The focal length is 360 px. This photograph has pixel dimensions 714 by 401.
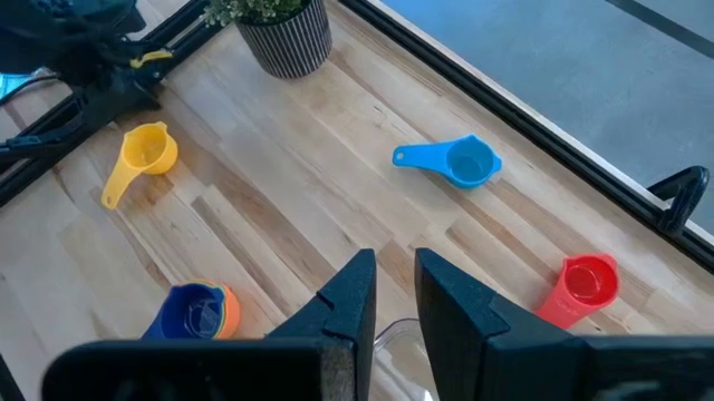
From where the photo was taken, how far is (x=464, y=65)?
548mm

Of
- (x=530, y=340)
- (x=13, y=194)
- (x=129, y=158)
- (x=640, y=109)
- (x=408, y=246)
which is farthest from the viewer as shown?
(x=640, y=109)

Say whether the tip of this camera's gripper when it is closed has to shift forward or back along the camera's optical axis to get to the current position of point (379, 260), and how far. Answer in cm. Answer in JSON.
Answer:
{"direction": "forward", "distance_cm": 37.1}

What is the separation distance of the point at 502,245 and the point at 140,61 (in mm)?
589

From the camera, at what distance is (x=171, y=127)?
22.79 inches

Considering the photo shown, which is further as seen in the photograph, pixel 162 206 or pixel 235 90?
pixel 235 90

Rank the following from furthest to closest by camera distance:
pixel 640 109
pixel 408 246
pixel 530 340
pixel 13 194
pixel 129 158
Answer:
pixel 640 109 > pixel 13 194 > pixel 129 158 > pixel 408 246 > pixel 530 340

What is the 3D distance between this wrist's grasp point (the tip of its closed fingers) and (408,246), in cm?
37.9

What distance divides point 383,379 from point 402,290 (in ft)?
0.356

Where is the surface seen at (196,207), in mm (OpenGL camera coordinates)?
(-246, -9, -531)

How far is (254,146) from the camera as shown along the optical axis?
0.553m

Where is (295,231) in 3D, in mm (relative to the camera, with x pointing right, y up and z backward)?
(-96, -41, -505)

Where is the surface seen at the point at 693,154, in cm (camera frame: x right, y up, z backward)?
(122.5, 17.7, -133.3)

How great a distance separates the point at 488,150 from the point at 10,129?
772 mm

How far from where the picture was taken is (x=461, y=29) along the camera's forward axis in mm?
1614

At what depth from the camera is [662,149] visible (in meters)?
1.349

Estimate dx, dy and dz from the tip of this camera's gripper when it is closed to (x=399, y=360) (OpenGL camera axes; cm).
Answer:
(3.3, -17.5, -33.1)

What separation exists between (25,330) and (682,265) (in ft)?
2.856

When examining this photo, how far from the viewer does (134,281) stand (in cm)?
50.5

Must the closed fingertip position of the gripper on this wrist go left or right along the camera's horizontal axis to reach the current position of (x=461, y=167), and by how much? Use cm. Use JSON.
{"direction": "right", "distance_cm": 12.0}

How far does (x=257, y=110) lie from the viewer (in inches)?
22.50

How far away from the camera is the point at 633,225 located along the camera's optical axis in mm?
461

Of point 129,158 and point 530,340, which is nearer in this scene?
point 530,340

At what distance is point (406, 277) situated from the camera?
47.0 cm

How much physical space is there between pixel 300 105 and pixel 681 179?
1.738 feet

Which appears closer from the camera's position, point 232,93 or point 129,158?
point 129,158

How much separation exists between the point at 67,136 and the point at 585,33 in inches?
72.26
